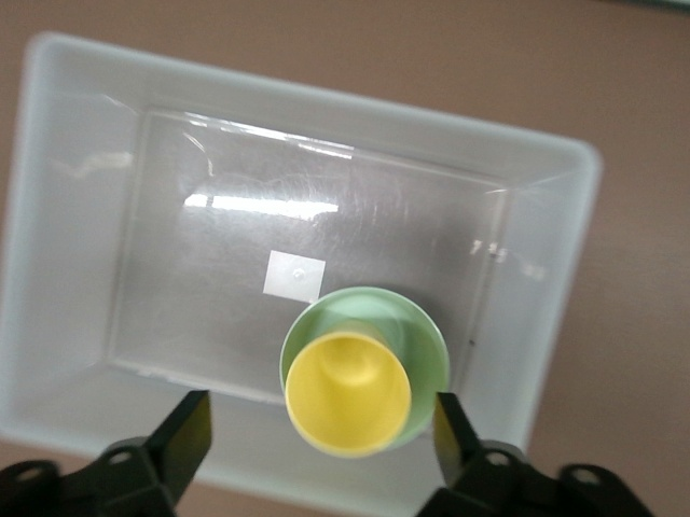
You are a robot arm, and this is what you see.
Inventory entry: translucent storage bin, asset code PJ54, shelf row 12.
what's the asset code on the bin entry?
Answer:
The asset code is PJ54.
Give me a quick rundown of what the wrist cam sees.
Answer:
A translucent plastic bin sits on a brown surface, with a yellow cup resting in or over a pale green round container near one side. There's a white square on the bin floor and some bright glare from overhead light. Two black gripper fingers show at the bottom edge of the frame.
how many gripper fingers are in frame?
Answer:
Two gripper fingers are in frame.
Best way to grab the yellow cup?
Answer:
Pinch its rim gently with one finger inside and one outside, then lift slowly so the green container doesn't come along.
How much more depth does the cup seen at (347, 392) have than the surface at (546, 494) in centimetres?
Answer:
The cup seen at (347, 392) is 22.0 centimetres farther back.
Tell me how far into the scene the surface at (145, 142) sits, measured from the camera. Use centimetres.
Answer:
Maybe 33.6 centimetres.
